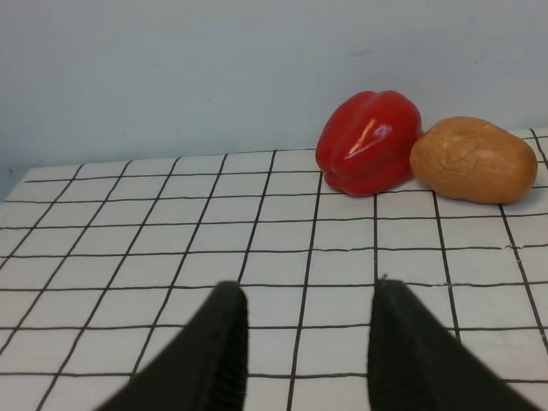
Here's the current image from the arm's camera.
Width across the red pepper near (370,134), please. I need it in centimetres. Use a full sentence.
From the image, the width of the red pepper near (370,134) is estimated at 7.0 cm.

